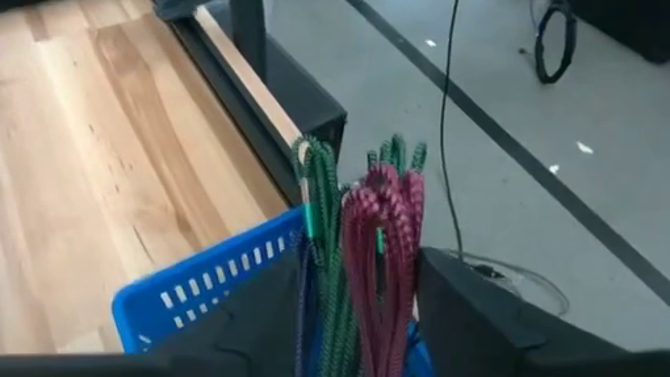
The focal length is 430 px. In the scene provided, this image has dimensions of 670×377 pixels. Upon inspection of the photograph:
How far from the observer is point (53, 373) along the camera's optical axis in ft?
0.110

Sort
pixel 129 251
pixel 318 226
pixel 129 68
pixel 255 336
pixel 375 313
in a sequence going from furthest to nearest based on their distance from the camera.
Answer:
1. pixel 129 68
2. pixel 129 251
3. pixel 318 226
4. pixel 375 313
5. pixel 255 336

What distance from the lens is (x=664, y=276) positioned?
4.070 feet

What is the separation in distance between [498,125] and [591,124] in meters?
0.355

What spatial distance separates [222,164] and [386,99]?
131.4cm

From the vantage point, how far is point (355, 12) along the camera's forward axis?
1.849 m

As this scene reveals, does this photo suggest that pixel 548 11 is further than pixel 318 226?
Yes

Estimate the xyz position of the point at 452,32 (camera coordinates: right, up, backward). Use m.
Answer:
(0.495, 0.661, -1.820)

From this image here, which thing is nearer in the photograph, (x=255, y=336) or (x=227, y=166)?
(x=255, y=336)

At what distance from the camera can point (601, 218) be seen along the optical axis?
1.333 meters

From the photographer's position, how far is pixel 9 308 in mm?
233

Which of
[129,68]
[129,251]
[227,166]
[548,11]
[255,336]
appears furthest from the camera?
[548,11]

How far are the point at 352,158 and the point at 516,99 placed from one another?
2.311 feet

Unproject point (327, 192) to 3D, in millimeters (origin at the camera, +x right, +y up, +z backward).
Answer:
(-3, -2, -166)

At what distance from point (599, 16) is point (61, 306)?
88.20 inches

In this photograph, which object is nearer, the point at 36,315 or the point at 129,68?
the point at 36,315

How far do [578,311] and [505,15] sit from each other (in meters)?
1.353

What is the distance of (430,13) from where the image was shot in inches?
74.17

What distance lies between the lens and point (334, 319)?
0.484ft

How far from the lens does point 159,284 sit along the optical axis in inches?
7.40

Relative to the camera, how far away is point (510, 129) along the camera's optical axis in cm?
152.1

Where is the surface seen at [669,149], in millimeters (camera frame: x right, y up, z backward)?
(1178, 139, -1532)
